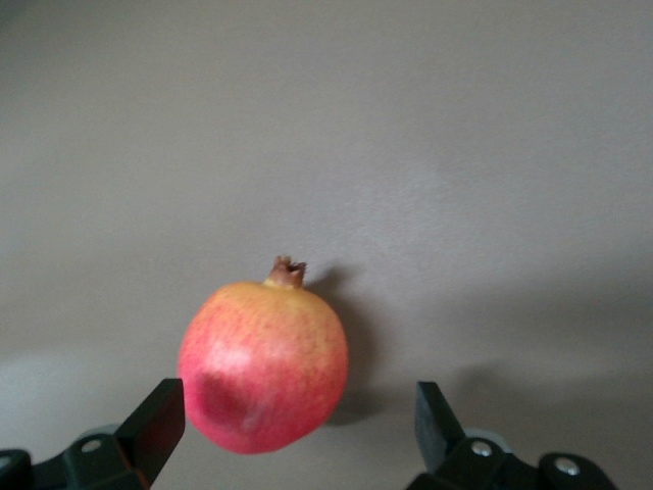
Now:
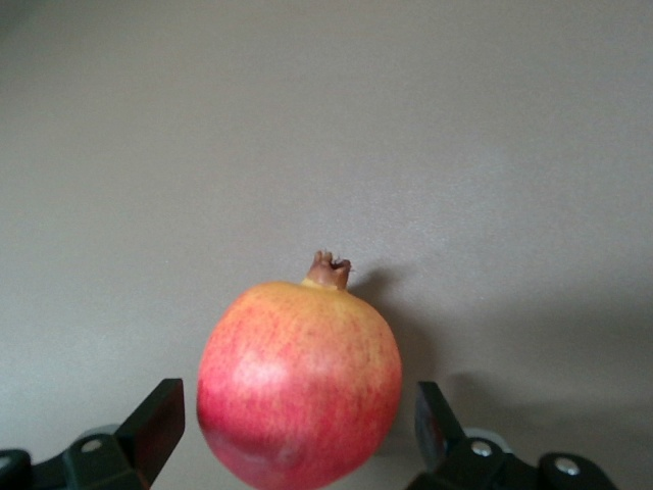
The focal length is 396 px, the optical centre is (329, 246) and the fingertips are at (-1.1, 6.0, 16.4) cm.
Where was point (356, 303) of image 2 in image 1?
[308, 300]
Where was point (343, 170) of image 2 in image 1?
[304, 181]
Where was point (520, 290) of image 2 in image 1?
[449, 286]
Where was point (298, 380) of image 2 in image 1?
[257, 364]
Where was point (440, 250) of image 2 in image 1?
[384, 252]
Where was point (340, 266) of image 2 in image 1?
[296, 269]
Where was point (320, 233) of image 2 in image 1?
[285, 236]
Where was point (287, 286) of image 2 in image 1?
[251, 286]
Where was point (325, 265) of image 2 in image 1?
[283, 269]
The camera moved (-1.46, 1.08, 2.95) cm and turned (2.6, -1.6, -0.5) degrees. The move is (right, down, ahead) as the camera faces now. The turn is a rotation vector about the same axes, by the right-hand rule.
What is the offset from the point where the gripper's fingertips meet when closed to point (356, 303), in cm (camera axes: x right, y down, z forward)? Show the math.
Same point in image 1: (308, 300)
Lens distortion: small
With the camera's turn undone = (308, 300) rotated by (-2.6, 1.6, 0.5) degrees = (318, 318)
Shift in x = 318 - 356 = -38 px
Pixels from centre = 318 - 329 = -11 px
Depth = (focal length * move right - pixels from centre * move ahead) / shift = (396 * (-1.46) - (-11) * 2.95) / (-38) = (-578.16 - (-32.45)) / (-38) = -545.71 / (-38) = 14.4 cm
Right of the camera = (x - centre x) * depth / focal length = (356 - 329) * 14.4 / 396 = 1.0 cm
Down from the camera = (y - centre y) * depth / focal length = (303 - 246) * 14.4 / 396 = 2.1 cm
Offset = (right, down, depth) - fingertips = (1.0, 2.1, 14.4) - (-1.1, 6.0, 16.4) = (2.1, -3.9, -2.0) cm
Is that point where the fingertips would close? no
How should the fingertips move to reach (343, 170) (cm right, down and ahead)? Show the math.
Same point in image 1: (304, 181)
Lens distortion: small
With the camera's turn undone = (304, 181) rotated by (-2.6, 1.6, 0.5) degrees = (316, 199)
Shift in y = 199 - 170 = 29 px
Pixels from centre = 199 - 246 = -47 px
Depth = (focal length * move down - pixels from centre * move ahead) / shift = (396 * 1.08 - (-47) * 2.95) / 29 = (427.68 - (-138.65)) / 29 = 566.33 / 29 = 19.5 cm
Right of the camera = (x - centre x) * depth / focal length = (343 - 329) * 19.5 / 396 = 0.7 cm
Down from the camera = (y - centre y) * depth / focal length = (170 - 246) * 19.5 / 396 = -3.7 cm
Offset = (right, down, depth) - fingertips = (0.7, -3.7, 19.5) - (-1.1, 6.0, 16.4) = (1.8, -9.7, 3.1) cm
Is that point where the fingertips would close? no
